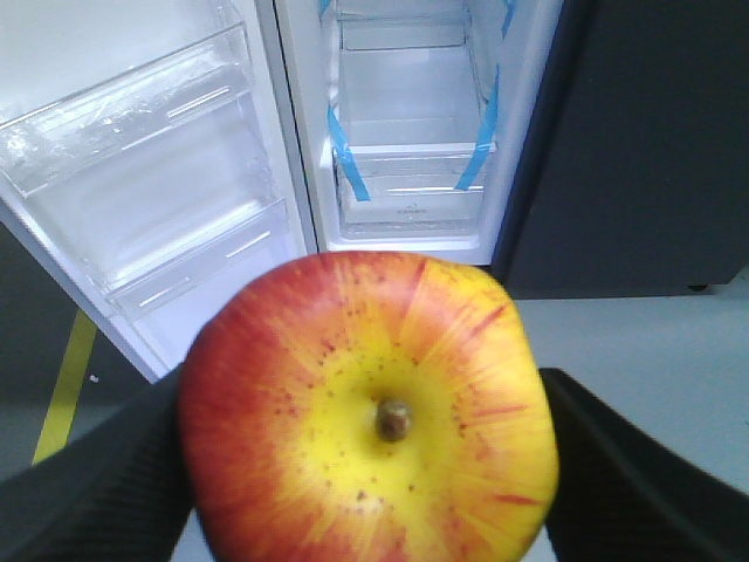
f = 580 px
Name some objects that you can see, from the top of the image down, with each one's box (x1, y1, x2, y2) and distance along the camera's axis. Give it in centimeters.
1. white open refrigerator: [0, 0, 562, 381]; 71.6 cm
2. black cabinet: [492, 0, 749, 297]; 92.2 cm

